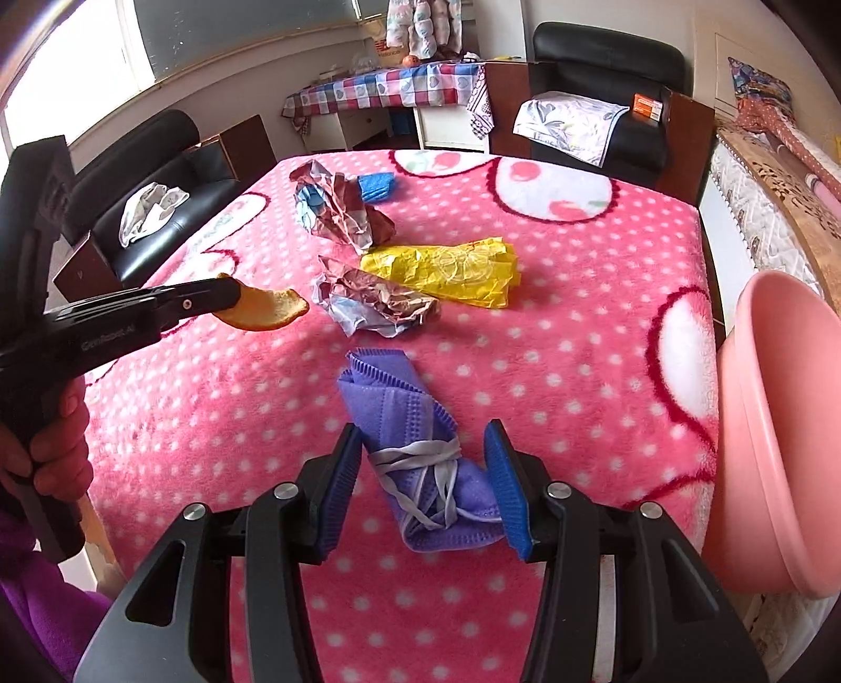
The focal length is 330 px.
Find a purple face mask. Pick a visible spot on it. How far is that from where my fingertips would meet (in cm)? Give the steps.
Where the fingertips would meet: at (424, 435), depth ≈ 12.9 cm
Purple face mask: at (389, 400), depth ≈ 12.2 cm
Forward = object depth − fingertip depth = 12.2 − 12.9 = -0.7 cm
Right of the fingertips ≈ -1.3 cm
Down from the fingertips ≈ -1.6 cm
Distance = √(forward² + right² + down²) = √((-0.7)² + (-1.3)² + (-1.6)²) = 2.2 cm
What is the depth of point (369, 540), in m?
0.113
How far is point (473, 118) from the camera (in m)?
1.127
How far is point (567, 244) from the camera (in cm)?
20.4
